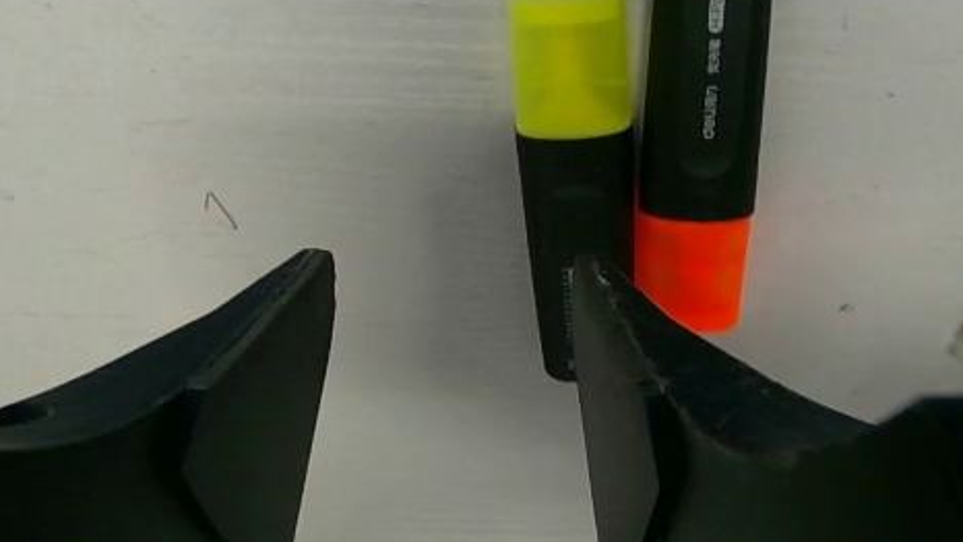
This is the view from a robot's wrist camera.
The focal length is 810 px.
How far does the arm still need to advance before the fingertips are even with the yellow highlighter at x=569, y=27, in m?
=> about 0.056m
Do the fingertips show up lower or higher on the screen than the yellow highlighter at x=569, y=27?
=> lower
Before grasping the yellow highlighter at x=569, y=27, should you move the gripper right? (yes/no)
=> yes
